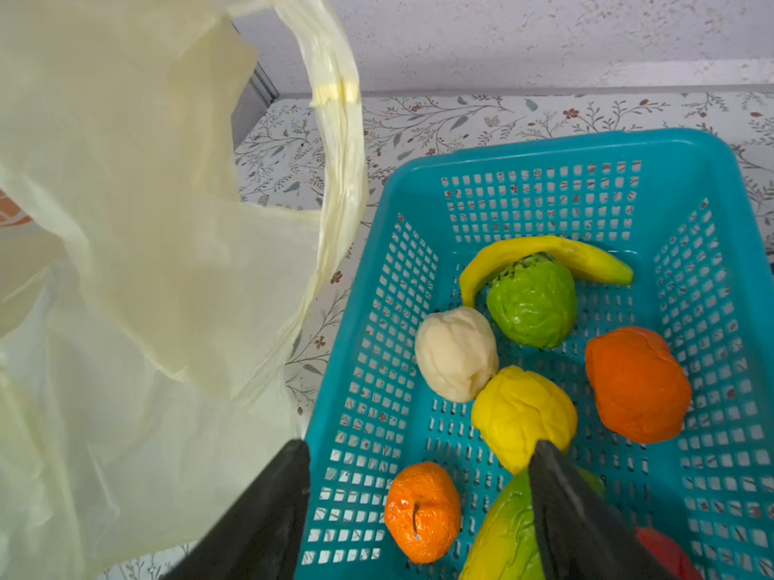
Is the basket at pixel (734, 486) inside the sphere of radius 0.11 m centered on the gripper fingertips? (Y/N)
N
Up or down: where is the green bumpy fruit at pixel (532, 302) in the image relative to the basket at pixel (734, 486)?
Up
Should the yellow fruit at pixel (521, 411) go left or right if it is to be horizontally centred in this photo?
Left
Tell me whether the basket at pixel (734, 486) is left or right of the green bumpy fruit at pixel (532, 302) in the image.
Right
